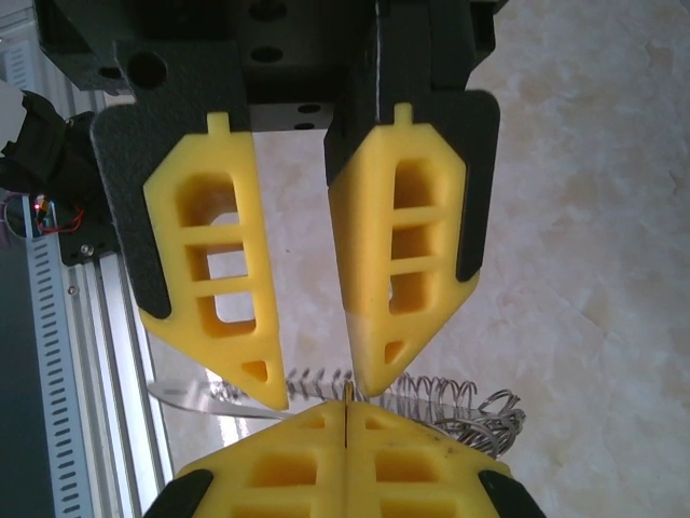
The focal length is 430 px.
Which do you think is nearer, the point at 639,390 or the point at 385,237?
the point at 385,237

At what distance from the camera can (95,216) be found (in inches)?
19.73

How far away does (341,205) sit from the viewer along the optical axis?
0.372 feet

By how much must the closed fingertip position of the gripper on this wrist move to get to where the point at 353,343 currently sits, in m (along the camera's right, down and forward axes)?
(0.001, -0.015, 0.016)

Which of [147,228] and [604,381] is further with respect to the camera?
[604,381]

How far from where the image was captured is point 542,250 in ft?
1.442

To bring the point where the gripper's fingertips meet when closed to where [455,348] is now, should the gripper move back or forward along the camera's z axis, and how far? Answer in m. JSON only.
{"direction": "forward", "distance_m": 0.332}

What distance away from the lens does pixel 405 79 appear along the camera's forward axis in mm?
77

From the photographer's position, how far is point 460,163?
0.084 meters

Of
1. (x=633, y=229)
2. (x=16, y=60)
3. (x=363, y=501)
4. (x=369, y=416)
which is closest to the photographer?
(x=363, y=501)

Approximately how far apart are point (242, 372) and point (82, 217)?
0.512 meters

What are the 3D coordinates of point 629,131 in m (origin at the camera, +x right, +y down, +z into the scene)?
(0.312, -0.146, 0.461)

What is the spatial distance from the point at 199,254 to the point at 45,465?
0.503m

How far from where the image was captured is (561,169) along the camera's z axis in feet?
1.506

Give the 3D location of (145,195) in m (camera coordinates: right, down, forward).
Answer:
(-0.035, -0.012, 0.073)

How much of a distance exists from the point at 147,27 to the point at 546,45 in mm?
552

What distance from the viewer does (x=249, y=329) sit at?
89 mm

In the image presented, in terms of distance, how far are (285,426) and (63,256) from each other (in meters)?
0.526

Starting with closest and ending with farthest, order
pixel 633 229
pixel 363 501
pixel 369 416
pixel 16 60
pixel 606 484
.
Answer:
pixel 363 501 → pixel 369 416 → pixel 606 484 → pixel 633 229 → pixel 16 60

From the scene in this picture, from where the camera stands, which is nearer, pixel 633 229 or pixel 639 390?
pixel 639 390

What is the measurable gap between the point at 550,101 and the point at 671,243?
19.8 cm

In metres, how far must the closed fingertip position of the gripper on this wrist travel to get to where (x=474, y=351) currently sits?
0.357

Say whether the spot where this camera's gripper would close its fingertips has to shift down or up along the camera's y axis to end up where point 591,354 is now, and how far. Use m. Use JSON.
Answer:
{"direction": "down", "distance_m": 0.053}

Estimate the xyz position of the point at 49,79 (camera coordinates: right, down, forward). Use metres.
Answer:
(-0.405, -0.252, 0.574)

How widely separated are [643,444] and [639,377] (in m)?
0.060

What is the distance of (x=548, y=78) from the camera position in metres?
0.489

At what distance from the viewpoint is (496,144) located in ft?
0.278
